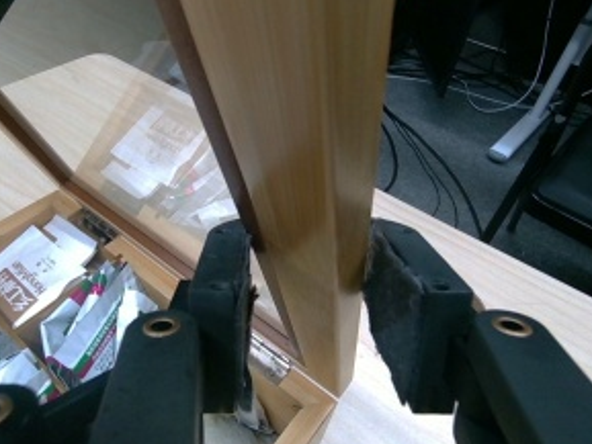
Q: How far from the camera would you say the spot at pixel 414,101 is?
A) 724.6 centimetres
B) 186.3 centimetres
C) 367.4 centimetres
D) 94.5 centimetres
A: B)
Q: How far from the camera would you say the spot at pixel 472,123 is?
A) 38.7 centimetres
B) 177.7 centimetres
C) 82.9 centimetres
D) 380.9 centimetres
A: B)
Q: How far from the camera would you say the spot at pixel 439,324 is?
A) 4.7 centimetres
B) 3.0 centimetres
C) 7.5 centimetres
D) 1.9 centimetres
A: C)
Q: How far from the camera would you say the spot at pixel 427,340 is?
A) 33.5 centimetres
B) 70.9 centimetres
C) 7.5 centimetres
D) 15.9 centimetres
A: C)
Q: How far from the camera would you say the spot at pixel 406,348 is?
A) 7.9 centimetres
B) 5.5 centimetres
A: A)
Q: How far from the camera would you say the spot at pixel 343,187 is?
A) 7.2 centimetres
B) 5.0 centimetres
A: A)
